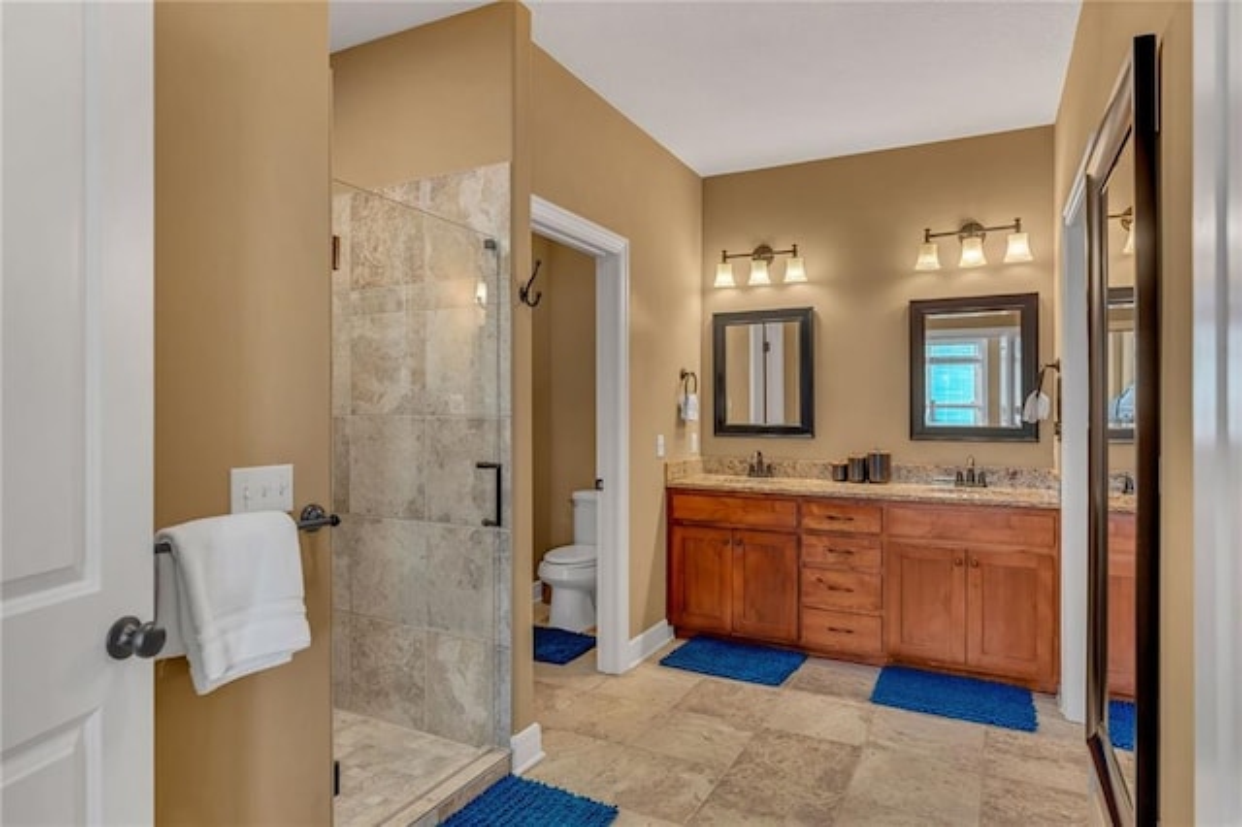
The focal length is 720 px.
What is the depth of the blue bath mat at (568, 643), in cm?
400.4
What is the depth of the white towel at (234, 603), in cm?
134.5
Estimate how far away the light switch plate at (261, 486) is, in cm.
155.0
